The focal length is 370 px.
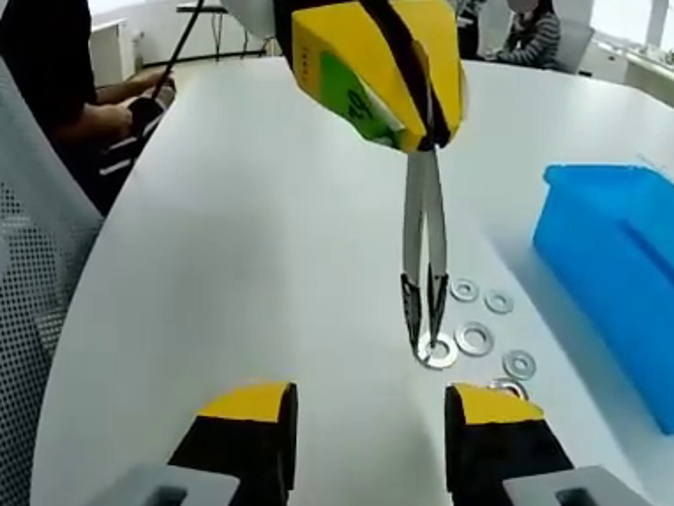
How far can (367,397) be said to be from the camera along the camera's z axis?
142mm

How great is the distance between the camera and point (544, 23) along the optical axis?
1531 millimetres

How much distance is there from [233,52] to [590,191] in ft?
14.33

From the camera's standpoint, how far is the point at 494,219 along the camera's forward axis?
0.24m

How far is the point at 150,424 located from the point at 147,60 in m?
4.74

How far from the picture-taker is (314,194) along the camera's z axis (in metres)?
0.26

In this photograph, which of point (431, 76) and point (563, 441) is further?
point (563, 441)

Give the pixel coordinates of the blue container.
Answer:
(673, 284)

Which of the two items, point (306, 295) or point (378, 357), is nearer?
point (378, 357)

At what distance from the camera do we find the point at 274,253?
0.21 metres

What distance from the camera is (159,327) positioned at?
164 millimetres

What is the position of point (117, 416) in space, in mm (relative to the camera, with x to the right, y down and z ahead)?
(-93, 70, 126)

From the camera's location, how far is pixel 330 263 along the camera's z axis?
0.20 meters

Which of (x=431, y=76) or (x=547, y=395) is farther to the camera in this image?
(x=547, y=395)

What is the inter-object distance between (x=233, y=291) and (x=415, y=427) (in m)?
0.11

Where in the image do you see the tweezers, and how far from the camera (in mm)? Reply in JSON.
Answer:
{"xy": [413, 221], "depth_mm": 111}

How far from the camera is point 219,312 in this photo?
17.4 centimetres

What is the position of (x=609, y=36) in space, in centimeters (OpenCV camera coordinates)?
(374.6, -297.1, 346.7)

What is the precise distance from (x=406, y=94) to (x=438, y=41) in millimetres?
24
